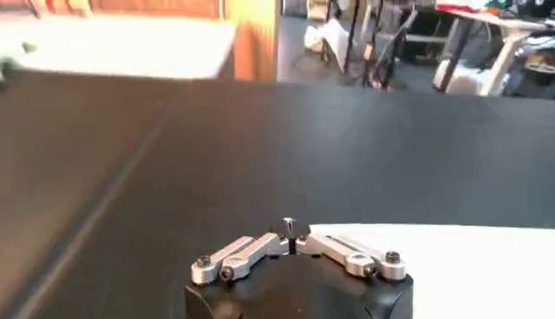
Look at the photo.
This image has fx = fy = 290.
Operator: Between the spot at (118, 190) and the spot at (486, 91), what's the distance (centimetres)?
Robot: Approx. 196.4 centimetres.
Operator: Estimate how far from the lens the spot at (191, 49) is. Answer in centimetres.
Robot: Approx. 71.1 centimetres.
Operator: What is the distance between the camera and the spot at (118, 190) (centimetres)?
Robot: Approx. 28.4 centimetres.
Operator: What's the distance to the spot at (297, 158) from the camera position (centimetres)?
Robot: Approx. 34.2 centimetres.
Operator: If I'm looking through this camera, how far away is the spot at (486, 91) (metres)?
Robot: Approx. 1.627 metres.
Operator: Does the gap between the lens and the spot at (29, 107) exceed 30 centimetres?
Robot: Yep.
